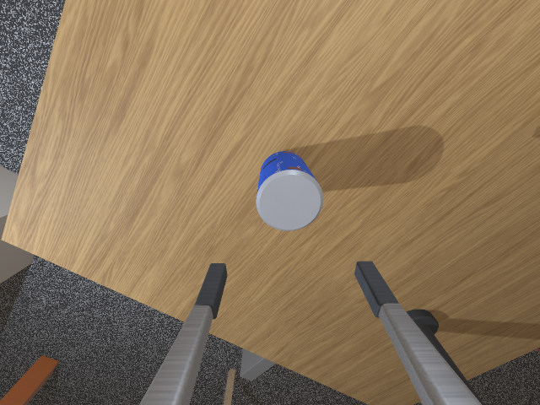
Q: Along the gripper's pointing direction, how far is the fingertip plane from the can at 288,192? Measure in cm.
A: 9.6
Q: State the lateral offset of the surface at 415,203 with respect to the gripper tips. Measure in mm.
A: right: 230
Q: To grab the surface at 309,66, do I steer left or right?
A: right
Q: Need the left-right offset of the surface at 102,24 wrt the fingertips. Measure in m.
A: left: 0.215
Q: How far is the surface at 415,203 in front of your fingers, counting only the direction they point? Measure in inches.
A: 8.2
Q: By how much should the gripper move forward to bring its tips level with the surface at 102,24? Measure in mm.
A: 207
